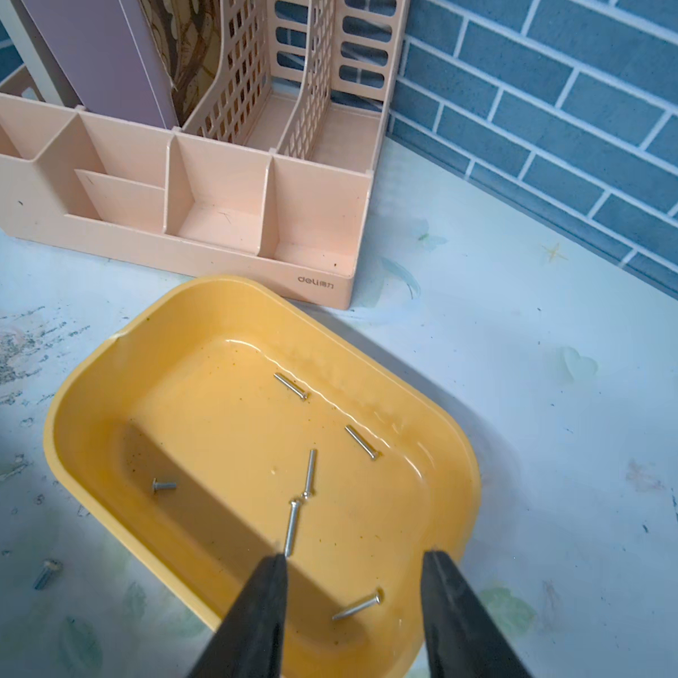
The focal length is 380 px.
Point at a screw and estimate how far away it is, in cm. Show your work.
Position in the image: (378, 596)
Edge pixels: (339, 620), (382, 593)
Span in pixels = sqrt((382 - 339)**2 + (620 - 593)**2) = 51 px
True span ~ 3.2 cm
Depth = focal length * true span / span in pixels = 380 * 3.2 / 51 = 23.8 cm
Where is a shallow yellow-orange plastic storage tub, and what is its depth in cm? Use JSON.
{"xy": [175, 405], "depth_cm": 30.2}
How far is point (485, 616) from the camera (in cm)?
7.3
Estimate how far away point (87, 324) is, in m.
0.329
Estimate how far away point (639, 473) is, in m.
0.328
